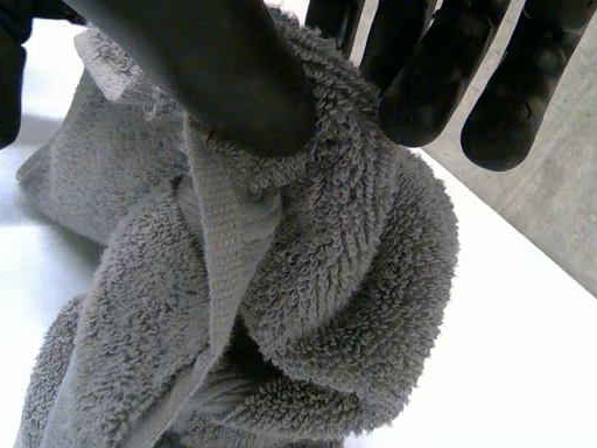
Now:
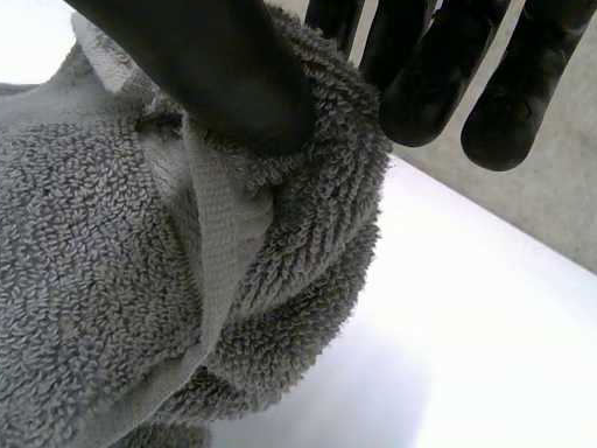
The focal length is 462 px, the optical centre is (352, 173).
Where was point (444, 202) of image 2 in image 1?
[596, 320]
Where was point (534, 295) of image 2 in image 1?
out of view
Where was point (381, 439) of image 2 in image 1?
out of view
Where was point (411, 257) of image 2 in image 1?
[563, 385]
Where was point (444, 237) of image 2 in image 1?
out of view
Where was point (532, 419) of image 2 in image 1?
out of view
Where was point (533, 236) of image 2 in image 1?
out of view
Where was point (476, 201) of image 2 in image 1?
out of view
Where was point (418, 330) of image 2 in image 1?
out of view
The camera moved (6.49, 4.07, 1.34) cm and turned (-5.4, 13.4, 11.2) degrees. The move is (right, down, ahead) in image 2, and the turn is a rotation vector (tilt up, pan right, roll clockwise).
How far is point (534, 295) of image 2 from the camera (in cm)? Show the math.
Match in image 1: out of view, so can't triangulate
Estimated depth: about 51.5 cm
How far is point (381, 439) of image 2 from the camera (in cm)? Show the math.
Match in image 1: out of view, so can't triangulate
Estimated depth: about 27.4 cm
